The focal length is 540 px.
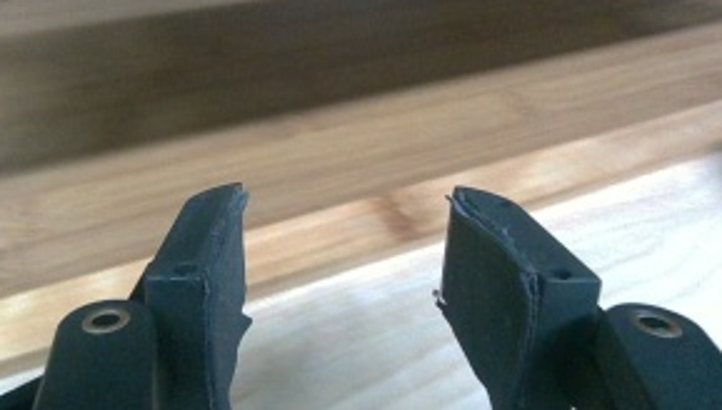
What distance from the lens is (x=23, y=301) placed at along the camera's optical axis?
147mm

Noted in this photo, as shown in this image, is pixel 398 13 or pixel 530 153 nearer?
pixel 530 153

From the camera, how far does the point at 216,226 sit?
3.34 inches

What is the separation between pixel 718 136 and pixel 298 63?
0.609ft

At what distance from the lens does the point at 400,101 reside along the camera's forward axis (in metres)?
0.244

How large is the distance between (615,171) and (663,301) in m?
0.054

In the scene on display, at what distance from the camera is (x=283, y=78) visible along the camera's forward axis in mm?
244

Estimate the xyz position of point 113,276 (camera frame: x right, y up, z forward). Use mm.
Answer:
(-75, -22, 157)

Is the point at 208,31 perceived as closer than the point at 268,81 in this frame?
No

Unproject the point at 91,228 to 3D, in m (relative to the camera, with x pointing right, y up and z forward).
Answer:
(-0.091, -0.008, 0.173)

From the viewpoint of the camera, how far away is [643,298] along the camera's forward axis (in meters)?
0.195

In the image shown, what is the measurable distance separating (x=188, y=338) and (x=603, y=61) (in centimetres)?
27.6

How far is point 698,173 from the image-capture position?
0.805 ft

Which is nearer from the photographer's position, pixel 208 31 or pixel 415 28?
pixel 208 31

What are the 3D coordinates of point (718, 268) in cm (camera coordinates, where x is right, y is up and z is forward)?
(12.7, -2.3, 21.0)

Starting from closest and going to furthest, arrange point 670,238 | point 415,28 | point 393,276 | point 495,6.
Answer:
point 393,276 < point 670,238 < point 415,28 < point 495,6

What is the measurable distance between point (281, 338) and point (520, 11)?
0.240m

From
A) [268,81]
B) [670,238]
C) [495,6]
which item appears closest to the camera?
[670,238]

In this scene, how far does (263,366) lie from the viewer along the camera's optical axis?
15.7 centimetres

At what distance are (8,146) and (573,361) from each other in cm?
20.4

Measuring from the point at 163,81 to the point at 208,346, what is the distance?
0.612 ft

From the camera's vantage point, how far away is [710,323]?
19.2cm

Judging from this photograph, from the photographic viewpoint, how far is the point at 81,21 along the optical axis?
0.253 metres
